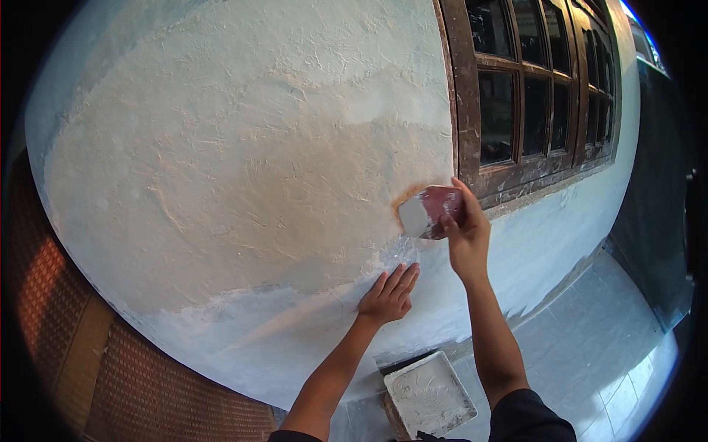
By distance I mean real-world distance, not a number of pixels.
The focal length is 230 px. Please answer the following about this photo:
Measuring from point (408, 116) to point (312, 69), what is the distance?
138 millimetres

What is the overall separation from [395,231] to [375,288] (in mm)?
133

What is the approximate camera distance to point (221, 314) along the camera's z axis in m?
0.410

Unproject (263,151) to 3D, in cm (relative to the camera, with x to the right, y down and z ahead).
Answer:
(-11.1, -9.2, 25.4)

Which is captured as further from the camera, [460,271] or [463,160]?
[463,160]

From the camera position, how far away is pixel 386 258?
1.326 ft

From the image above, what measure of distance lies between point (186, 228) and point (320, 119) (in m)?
0.259

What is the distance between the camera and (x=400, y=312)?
1.509 ft

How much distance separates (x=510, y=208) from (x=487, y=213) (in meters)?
0.072

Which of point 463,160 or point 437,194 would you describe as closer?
point 437,194

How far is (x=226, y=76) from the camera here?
7.31 inches

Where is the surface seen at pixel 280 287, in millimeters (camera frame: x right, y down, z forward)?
(-137, 114, 396)

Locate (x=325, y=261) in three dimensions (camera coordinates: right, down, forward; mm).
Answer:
(-47, 59, 378)

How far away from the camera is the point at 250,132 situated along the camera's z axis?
0.235 metres

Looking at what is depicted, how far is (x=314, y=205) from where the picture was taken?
0.315m

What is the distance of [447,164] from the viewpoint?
1.055 ft

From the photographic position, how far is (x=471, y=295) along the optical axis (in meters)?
0.293

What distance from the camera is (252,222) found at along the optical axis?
12.00 inches

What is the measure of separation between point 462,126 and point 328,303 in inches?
16.69

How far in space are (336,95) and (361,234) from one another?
21.4cm

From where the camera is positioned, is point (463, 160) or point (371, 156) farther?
point (463, 160)
